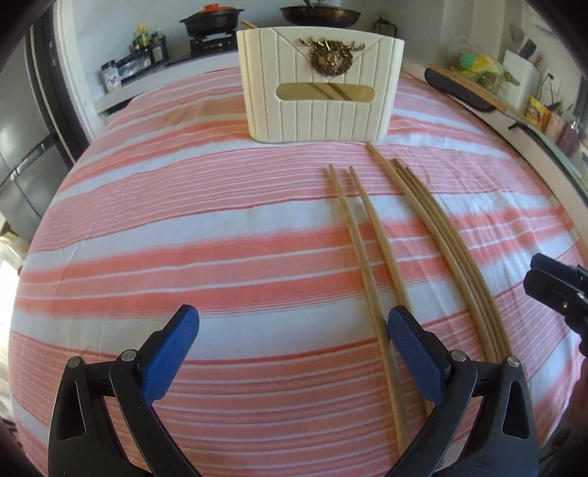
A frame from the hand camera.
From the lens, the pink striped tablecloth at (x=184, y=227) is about 15.8 cm away.
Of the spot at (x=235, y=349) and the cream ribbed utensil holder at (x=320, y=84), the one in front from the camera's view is the spot at (x=235, y=349).
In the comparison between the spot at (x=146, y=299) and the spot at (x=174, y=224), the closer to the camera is the spot at (x=146, y=299).
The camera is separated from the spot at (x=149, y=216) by 16.5 cm.
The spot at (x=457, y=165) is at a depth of 21.0 cm.
